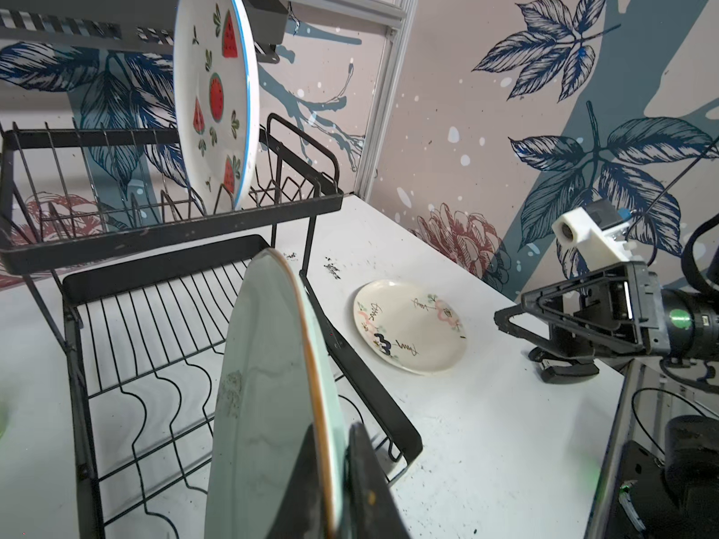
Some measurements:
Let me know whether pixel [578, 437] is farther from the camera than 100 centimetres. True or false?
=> false
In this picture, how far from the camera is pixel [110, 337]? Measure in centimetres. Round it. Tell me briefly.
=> Along the camera's viewing axis, pixel [110, 337] is 37 centimetres out.
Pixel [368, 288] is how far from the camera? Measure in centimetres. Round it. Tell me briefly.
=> Pixel [368, 288] is at a depth of 57 centimetres.
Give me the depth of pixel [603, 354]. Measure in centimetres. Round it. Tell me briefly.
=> The camera is separated from pixel [603, 354] by 32 centimetres.
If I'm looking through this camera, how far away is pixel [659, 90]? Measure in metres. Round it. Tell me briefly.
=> Pixel [659, 90] lies at roughly 0.48 metres from the camera.
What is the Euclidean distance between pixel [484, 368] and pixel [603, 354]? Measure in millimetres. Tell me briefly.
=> distance from pixel [484, 368] to pixel [603, 354] is roughly 224 millimetres
